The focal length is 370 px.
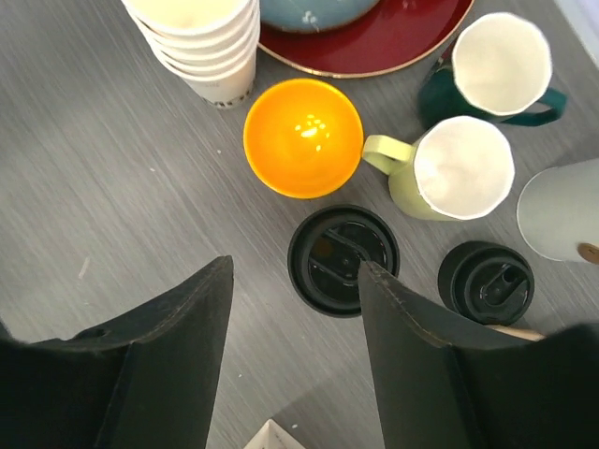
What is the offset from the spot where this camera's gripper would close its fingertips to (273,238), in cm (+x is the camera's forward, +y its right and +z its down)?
(24.5, -2.6, -0.3)

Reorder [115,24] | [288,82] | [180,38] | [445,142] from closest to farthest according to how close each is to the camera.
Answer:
1. [180,38]
2. [445,142]
3. [288,82]
4. [115,24]

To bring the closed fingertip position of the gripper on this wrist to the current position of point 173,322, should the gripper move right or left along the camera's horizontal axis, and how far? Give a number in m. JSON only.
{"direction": "left", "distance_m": 0.026}

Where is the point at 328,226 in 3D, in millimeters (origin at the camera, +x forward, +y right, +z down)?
(273, 21, 2)

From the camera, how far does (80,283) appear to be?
38.3 cm

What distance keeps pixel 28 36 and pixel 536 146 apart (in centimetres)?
56.8

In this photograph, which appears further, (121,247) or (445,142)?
(121,247)

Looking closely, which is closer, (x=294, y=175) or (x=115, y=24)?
(x=294, y=175)

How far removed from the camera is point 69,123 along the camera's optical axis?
0.386 meters

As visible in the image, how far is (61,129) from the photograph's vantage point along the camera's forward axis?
38.5 cm

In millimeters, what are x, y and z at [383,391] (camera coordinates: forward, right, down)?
(106, 24, 49)

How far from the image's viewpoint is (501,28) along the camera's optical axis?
0.300 meters

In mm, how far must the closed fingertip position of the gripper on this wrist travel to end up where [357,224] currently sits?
139

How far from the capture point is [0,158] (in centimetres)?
38.2

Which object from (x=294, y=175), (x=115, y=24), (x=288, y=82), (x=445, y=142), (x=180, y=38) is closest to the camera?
(x=180, y=38)

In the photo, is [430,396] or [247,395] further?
[247,395]

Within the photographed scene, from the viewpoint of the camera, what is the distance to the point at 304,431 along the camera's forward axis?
1.289ft

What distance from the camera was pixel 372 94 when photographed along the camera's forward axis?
0.404 m

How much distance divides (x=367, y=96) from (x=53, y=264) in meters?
0.381

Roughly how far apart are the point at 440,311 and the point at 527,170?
39.8 centimetres

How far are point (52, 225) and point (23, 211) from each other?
1.32 inches

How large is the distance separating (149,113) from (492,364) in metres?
0.414

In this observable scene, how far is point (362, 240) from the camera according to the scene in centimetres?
28.0

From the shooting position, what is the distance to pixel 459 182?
302 mm

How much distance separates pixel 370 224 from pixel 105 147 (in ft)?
0.964

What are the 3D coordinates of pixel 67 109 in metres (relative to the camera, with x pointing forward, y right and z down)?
(0.386, -0.248, -0.121)

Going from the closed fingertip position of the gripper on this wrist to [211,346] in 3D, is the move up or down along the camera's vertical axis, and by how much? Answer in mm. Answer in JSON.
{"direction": "down", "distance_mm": 21}
